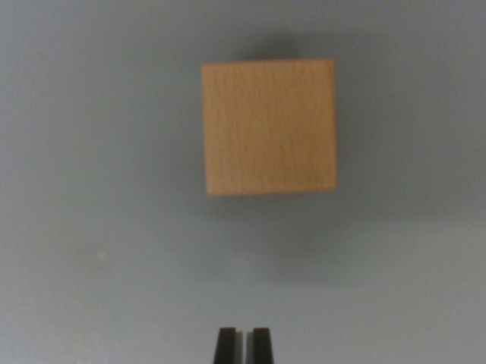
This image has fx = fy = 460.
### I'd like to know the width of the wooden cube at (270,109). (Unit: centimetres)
4.4 cm

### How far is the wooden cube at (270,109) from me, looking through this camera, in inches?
6.0 in

